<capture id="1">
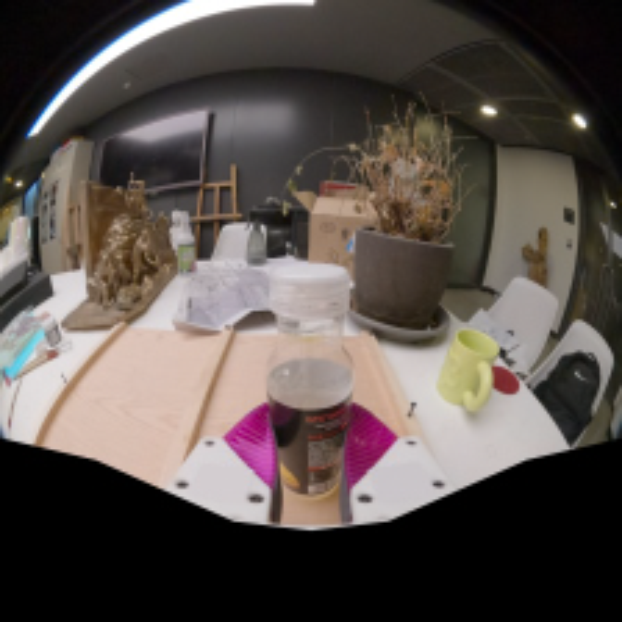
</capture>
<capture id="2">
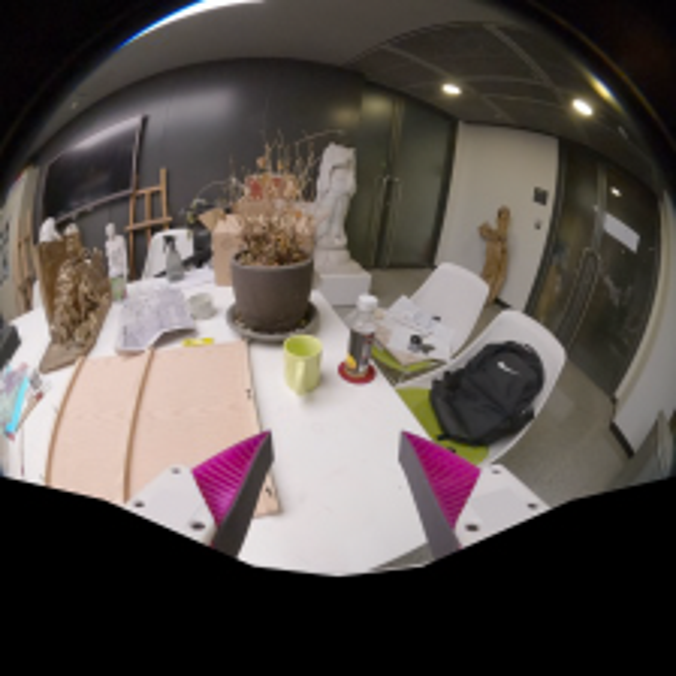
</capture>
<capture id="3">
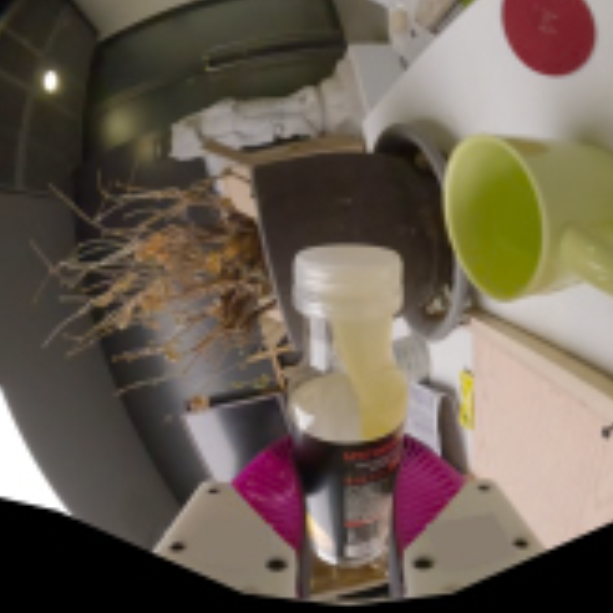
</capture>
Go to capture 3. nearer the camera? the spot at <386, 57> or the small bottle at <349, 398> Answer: The small bottle at <349, 398>
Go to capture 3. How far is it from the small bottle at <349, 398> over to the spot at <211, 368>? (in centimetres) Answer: 258.7 cm
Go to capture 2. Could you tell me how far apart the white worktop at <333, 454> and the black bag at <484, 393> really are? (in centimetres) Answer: 64.3 cm
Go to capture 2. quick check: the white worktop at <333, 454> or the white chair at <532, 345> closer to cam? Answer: The white worktop
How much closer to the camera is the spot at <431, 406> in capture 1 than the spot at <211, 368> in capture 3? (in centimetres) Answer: 221.4 cm
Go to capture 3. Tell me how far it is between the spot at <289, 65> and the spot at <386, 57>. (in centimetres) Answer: 124.3 cm
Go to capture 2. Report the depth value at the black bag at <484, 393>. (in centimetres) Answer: 81.2 cm
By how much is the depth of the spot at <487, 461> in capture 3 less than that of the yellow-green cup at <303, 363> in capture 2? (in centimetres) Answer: 15.3 cm
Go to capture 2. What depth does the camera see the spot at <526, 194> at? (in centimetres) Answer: 229.6 cm
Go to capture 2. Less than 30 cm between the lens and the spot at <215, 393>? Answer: No
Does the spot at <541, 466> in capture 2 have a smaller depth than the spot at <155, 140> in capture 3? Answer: Yes
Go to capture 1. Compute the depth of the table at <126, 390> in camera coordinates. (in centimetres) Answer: 27.6 cm
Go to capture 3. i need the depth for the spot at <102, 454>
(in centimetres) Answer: 201.4 cm
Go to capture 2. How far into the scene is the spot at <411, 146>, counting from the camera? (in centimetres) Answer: 272.1 cm
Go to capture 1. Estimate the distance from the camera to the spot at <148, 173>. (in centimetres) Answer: 177.8 cm
